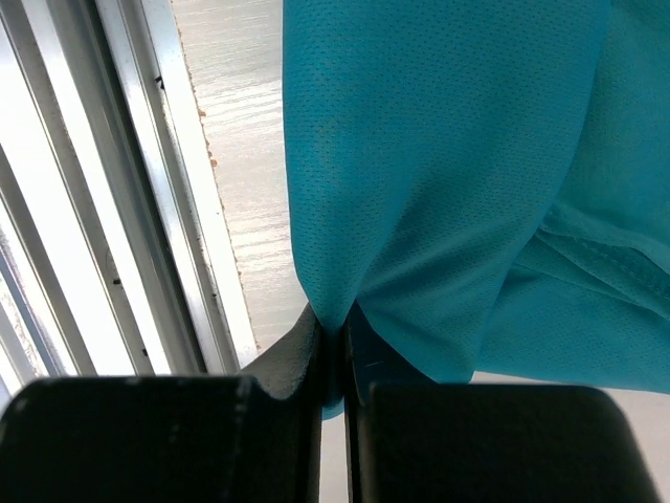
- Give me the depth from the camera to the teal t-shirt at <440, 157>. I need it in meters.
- Roughly 0.13 m from the viewpoint.
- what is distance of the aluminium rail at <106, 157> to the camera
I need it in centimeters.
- The camera is 16 cm from the aluminium rail at <106, 157>.
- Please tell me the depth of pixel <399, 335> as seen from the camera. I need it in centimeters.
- It's 15 cm away.
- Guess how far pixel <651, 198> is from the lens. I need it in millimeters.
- About 150 mm.
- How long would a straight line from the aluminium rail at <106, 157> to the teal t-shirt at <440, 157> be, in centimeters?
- I'd say 13 cm.
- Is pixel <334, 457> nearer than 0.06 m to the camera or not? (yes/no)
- No
